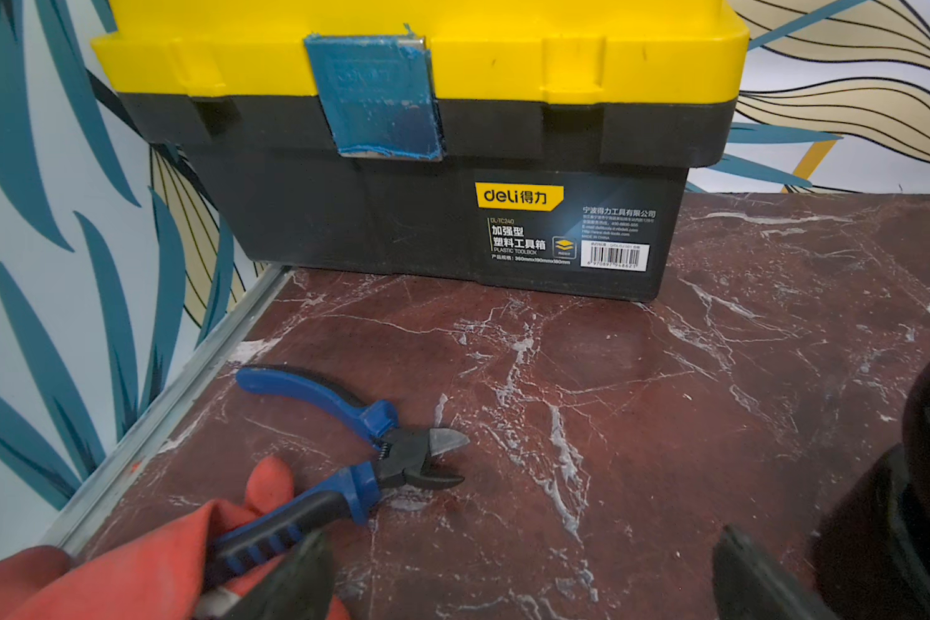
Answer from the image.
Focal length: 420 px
Is the barcode label seen at x=625, y=256 left or right of the gripper, and by how much, in mm? Number only. Count right as positive.
Answer:
65
Is the barcode label seen at x=625, y=256 beyond where the jaws end up after a 500mm advance along their pointing direction?
Answer:
nope
